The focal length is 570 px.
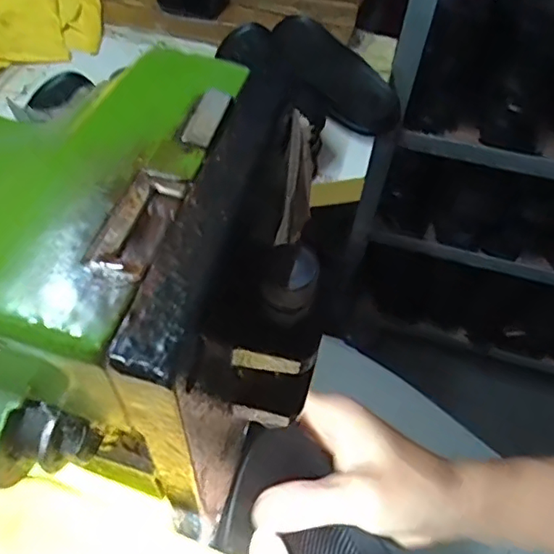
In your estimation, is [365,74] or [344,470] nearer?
[344,470]

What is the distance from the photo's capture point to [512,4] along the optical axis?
0.65 m

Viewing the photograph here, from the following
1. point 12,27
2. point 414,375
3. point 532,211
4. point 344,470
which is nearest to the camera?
point 344,470

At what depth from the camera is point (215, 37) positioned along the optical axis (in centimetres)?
74.2

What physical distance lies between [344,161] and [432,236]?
388 millimetres

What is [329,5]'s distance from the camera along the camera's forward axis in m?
0.75

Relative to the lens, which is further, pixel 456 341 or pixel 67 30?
pixel 456 341

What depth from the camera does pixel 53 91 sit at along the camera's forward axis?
1.801 ft

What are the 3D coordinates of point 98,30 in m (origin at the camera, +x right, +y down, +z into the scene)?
(-0.237, -0.327, 0.735)

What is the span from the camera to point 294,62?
642mm

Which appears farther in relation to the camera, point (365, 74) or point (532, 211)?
point (532, 211)

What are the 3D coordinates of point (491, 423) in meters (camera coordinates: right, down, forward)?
(0.474, 0.321, 1.292)

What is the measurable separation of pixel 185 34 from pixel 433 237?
1.657 ft

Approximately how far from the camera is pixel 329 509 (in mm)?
282

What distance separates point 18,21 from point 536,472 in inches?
30.05

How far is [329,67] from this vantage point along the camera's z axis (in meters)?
0.64

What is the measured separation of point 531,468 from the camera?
0.34 m

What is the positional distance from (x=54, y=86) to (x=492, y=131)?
2.090ft

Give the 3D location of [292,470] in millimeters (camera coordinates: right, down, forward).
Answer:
(8, 98, 298)

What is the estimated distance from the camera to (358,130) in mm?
617

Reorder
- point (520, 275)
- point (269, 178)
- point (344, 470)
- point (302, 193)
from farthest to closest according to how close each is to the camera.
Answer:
point (520, 275) > point (269, 178) > point (344, 470) > point (302, 193)

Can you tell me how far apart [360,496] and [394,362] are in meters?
1.05

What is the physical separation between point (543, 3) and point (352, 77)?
232 millimetres
